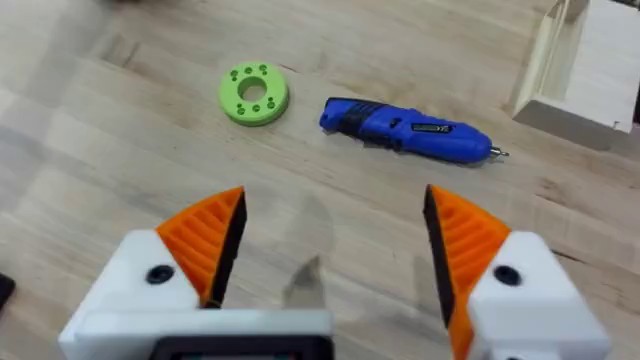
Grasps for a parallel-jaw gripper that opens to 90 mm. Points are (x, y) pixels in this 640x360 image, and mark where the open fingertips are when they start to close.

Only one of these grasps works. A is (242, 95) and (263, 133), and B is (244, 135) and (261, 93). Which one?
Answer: B

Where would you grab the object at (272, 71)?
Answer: [[256, 97], [293, 84]]

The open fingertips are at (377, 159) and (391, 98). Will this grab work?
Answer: Yes

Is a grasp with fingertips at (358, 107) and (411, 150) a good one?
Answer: No

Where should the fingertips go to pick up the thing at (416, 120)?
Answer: [[397, 163], [404, 105]]

